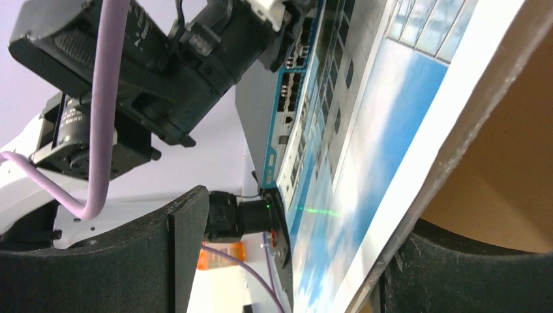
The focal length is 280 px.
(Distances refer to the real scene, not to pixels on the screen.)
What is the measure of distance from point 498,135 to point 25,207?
1.291ft

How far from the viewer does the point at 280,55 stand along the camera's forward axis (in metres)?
0.260

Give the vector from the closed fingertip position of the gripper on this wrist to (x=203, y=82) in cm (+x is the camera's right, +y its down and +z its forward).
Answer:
(-5.8, -7.5, 6.6)

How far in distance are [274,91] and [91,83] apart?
23.2 cm

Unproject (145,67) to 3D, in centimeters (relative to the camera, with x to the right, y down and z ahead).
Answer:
(-8.9, -6.2, 18.4)

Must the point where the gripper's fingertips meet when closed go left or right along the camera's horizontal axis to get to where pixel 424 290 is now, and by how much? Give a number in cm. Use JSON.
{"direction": "right", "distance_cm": 3.8}

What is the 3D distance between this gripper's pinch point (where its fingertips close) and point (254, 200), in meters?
0.412

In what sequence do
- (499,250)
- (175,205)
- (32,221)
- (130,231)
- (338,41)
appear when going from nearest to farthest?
1. (499,250)
2. (130,231)
3. (175,205)
4. (338,41)
5. (32,221)

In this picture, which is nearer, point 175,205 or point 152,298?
point 152,298

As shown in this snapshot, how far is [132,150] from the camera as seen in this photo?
0.219 m

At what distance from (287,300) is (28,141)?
43.9 cm

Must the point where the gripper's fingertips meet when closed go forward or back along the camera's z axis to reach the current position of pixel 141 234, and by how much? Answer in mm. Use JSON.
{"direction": "back", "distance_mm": 68}

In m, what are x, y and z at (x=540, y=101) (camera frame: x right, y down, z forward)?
(0.111, -0.026, 0.120)

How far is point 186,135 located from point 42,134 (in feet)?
0.375

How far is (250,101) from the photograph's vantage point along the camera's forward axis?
52.8 cm

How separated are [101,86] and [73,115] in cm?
11.2

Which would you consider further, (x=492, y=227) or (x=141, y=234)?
(x=492, y=227)

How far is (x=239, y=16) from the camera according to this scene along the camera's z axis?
0.689 feet

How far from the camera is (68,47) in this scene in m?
0.147

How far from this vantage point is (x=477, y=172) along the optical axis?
0.150 meters

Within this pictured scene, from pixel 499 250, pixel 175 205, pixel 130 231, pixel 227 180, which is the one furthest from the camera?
pixel 227 180

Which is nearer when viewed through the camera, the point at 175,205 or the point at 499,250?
the point at 499,250

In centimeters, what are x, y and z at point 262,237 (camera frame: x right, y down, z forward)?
(-4.5, 17.8, 66.2)

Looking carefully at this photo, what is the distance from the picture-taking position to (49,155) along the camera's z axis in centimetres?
21.0

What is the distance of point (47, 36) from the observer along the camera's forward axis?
0.141 metres

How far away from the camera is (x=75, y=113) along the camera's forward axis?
8.29 inches

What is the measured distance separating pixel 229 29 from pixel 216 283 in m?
0.890
